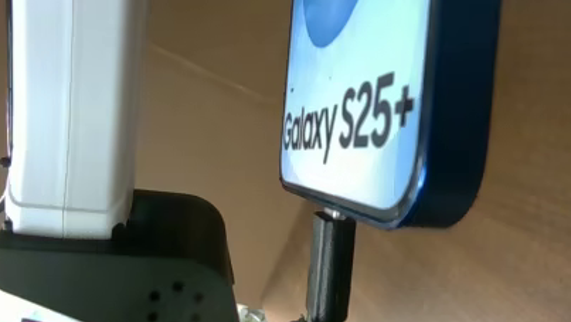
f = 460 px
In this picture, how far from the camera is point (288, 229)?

0.940 m

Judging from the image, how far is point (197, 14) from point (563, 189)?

0.675 m

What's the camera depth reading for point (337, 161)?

0.073 m

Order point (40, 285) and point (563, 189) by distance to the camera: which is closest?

point (40, 285)

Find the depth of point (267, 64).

0.878 m

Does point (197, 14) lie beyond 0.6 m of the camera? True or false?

true

